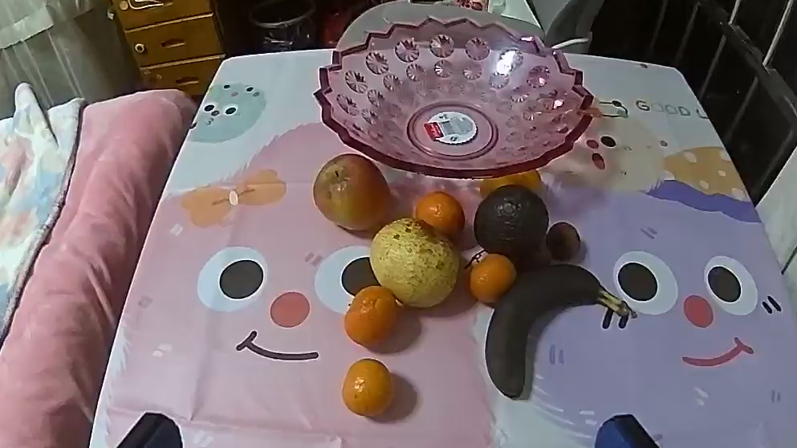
Q: Is there a pink bowl in this image?
A: yes
Q: Find an apple. Give the pixel, then the depth in centimeters.
A: (351, 191), 41.3 cm
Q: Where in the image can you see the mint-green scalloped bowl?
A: I can't see the mint-green scalloped bowl here.
Q: What's the depth of the pale pear in this frame (centimeters)?
A: From the lens, the pale pear is about 36.4 cm away.
